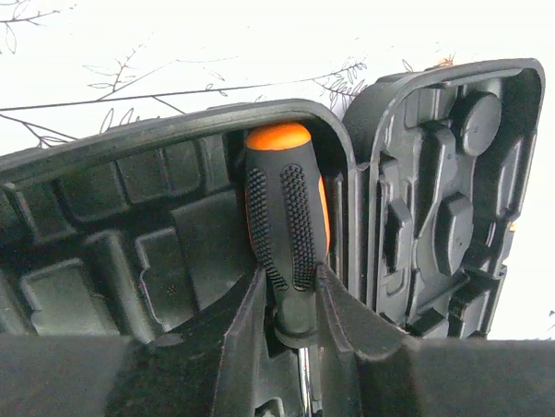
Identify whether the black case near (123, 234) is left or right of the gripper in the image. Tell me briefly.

The answer is left.

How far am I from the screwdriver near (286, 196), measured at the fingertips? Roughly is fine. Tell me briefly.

I estimate 4 cm.

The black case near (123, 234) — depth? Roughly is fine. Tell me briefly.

The black case near (123, 234) sits about 11 cm away.

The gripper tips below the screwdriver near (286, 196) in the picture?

Yes.

